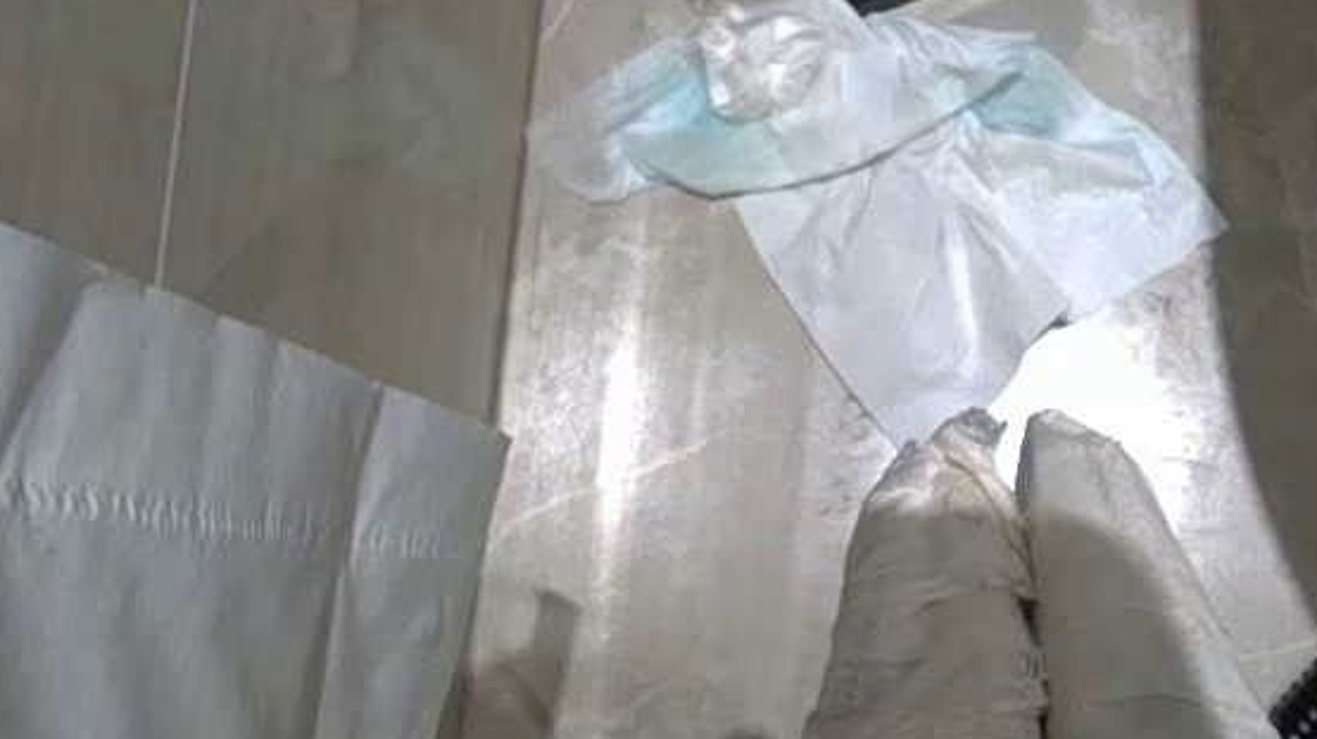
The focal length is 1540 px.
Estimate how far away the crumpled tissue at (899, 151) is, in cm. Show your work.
Actual size ≈ 14.0 cm
Edge pixels: (786, 298), (991, 32)
Size in pixels = √((991 − 786)² + (298 − 32)²) = 336 px
Depth = focal length × actual size / size in pixels = 1540 × 14.0 / 336 = 64.2 cm
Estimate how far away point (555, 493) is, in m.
0.634
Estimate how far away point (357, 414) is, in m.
0.237
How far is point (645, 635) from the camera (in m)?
0.627
